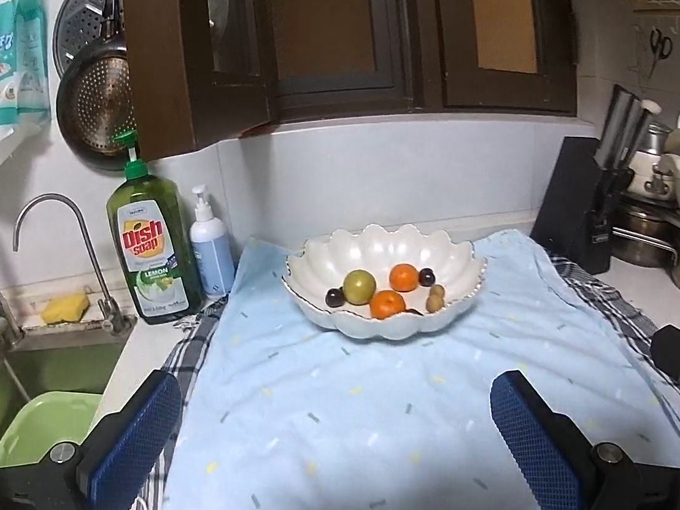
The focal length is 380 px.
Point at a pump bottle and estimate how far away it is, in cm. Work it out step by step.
Pixel: (209, 240)
Opposite edges: (191, 246), (228, 238)
Apparent size = √((228 - 191)² + (246 - 238)²) = 38 px
Physical size ≈ 5.9 cm
Distance = focal length · physical size / apparent size = 380 · 5.9 / 38 = 59.0 cm
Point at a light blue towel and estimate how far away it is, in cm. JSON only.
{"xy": [340, 462], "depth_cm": 31.2}
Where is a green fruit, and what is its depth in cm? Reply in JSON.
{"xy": [359, 285], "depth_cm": 52.3}
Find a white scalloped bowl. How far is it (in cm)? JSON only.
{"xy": [382, 247], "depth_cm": 64.0}
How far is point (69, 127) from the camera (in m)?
0.46
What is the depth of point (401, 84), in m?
0.70
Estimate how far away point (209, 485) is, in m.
0.29
